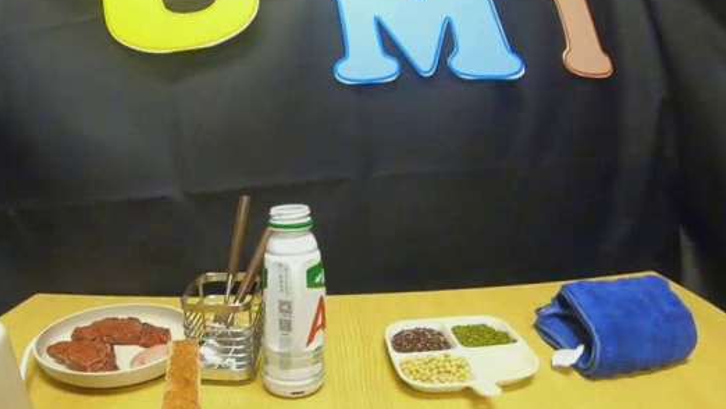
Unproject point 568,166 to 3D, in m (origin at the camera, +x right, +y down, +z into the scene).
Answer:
(0.427, -0.096, 0.856)

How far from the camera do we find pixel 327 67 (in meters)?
0.758

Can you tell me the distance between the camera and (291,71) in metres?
0.747

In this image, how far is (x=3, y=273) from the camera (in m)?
0.682

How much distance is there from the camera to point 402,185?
2.626 feet

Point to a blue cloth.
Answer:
(618, 324)

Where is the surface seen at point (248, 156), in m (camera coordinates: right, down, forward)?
(-0.188, -0.094, 0.746)

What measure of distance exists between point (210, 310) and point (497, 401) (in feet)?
1.046

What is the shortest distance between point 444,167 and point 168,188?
48.3cm

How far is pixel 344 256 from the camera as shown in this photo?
796mm

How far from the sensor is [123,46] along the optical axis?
0.684 metres

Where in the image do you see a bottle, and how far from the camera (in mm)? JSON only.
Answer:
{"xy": [294, 305], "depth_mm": 404}

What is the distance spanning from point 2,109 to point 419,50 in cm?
78.0

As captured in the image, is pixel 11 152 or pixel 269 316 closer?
pixel 269 316

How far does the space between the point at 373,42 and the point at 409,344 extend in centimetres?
56.5

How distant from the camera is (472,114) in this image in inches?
31.79

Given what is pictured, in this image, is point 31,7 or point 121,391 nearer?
point 121,391

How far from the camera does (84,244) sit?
0.704 metres
